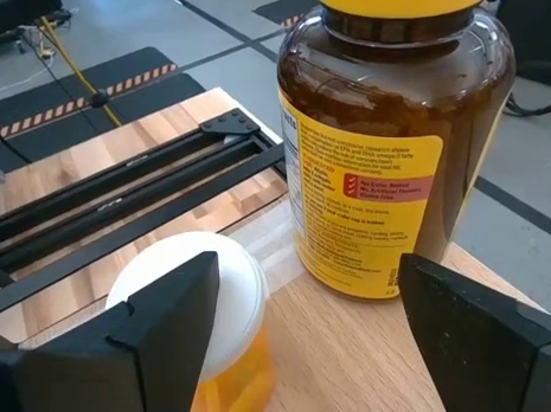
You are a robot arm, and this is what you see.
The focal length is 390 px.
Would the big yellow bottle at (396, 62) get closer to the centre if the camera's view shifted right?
yes
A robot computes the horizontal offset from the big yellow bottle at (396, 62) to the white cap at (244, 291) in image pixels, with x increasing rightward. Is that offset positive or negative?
negative
